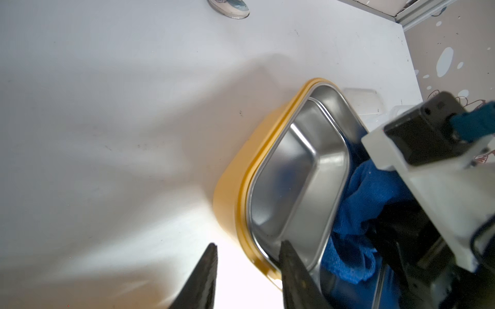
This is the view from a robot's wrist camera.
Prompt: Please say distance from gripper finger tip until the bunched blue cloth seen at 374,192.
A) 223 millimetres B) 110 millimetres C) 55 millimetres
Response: B)

